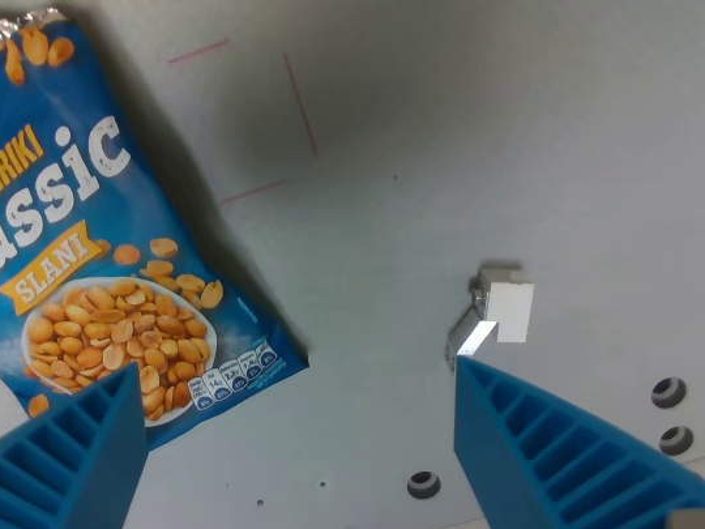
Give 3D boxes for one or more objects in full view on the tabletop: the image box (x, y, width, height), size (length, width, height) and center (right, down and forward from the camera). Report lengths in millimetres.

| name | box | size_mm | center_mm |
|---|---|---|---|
| small white metal bracket | [445, 266, 89, 106] | [55, 31, 23] | [67, 28, 397] |

